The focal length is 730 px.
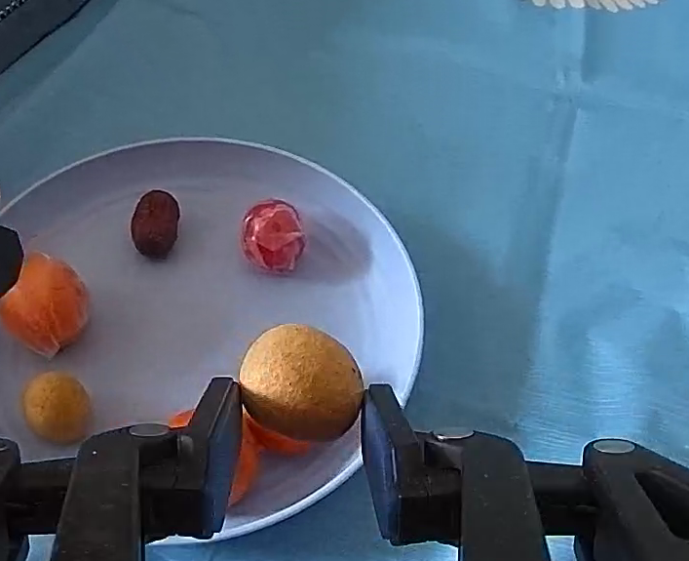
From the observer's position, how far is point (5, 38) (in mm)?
412

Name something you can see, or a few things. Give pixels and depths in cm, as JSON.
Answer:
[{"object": "wrapped orange fruit", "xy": [43, 300], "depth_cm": 27.5}, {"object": "blue cloth", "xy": [601, 178], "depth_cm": 37.6}, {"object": "small tan fruit", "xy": [57, 405], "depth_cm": 25.7}, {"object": "round tan fruit", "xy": [302, 378], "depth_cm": 13.6}]

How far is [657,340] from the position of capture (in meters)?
0.308

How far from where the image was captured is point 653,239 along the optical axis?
1.144 ft

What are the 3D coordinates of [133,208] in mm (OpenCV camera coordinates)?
(-100, -34, 334)

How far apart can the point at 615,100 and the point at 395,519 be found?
0.382 meters

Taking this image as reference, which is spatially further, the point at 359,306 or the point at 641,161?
the point at 641,161

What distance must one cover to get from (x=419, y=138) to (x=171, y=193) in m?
0.139

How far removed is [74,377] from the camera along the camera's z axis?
0.924ft

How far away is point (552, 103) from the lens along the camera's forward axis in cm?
41.3

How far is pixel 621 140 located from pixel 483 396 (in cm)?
19.3

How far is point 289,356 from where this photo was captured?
139mm

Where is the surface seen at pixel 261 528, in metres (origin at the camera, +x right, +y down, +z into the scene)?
(-0.029, 0.090, 0.252)

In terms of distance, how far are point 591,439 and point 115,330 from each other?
0.656ft

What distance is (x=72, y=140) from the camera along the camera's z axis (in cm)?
36.8

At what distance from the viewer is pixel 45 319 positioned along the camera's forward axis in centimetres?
27.5

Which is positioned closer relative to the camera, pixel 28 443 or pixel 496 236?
pixel 28 443

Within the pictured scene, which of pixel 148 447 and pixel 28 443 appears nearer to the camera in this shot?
pixel 148 447
